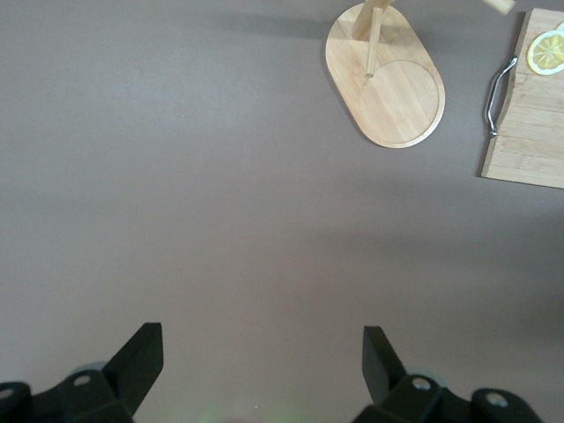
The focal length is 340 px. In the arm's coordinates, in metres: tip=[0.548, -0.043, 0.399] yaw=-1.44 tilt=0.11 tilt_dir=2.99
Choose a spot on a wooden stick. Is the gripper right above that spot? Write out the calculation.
Wooden stick: pixel (373, 61)
Going straight down, the gripper lands at: (285, 205)
Offset right in the picture ≈ 0.101 m
Offset up in the picture ≈ 0.182 m
Picture right, in the arm's axes = (cos(yaw), sin(yaw)) = (cos(-1.44), sin(-1.44)) = (0.130, -0.991)
Picture up, in the arm's axes = (-sin(yaw), cos(yaw)) = (0.991, 0.130)
Move = offset right * picture right + offset up * picture up = 0.101 * (0.130, -0.991) + 0.182 * (0.991, 0.130) = (0.193, -0.076) m
Target = tip + move = (0.548, -0.043) + (0.193, -0.076) = (0.741, -0.119) m
Distance to move = sqrt(0.193^2 + (-0.076)^2) = 0.207 m
Lined up (within 0.02 m)? 0.207 >= 0.02, so no
